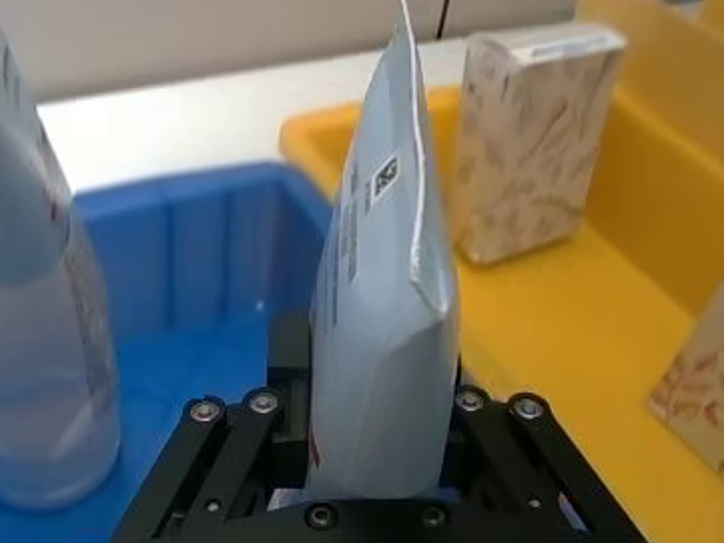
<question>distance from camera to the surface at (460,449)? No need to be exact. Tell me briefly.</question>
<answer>About 15 centimeters.</answer>
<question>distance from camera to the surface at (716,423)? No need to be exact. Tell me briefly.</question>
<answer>About 29 centimeters.</answer>
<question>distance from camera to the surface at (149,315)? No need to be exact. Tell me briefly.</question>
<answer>About 30 centimeters.</answer>
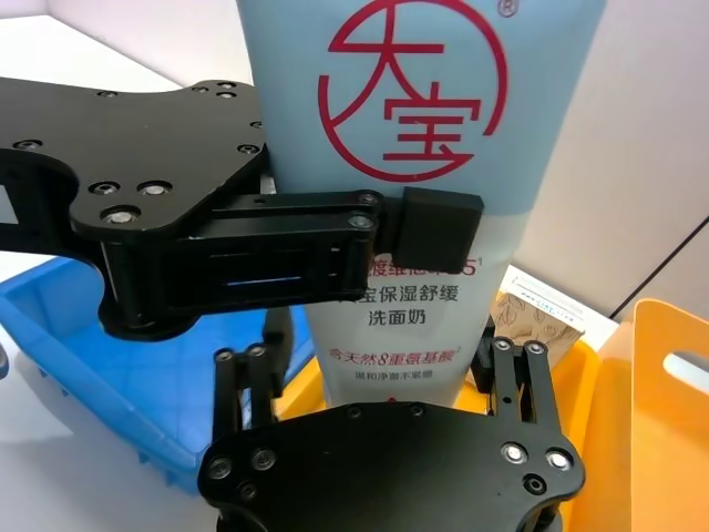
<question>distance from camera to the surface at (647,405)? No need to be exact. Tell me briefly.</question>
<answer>About 39 centimeters.</answer>
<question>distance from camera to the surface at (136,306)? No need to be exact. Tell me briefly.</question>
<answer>About 8 centimeters.</answer>
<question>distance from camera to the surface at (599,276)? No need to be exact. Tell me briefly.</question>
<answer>About 45 centimeters.</answer>
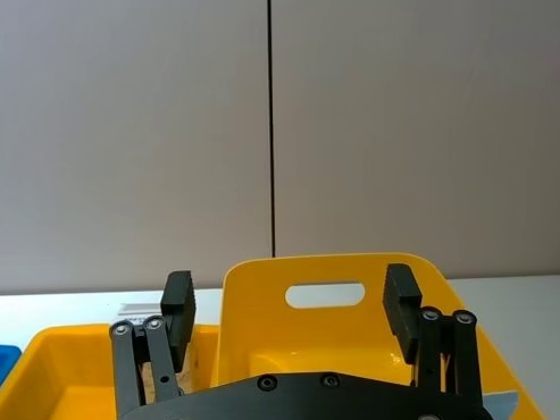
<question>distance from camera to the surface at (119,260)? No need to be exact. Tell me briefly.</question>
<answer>About 51 centimeters.</answer>
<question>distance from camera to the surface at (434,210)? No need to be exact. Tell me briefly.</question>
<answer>About 49 centimeters.</answer>
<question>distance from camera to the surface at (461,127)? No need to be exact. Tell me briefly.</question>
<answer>About 45 centimeters.</answer>
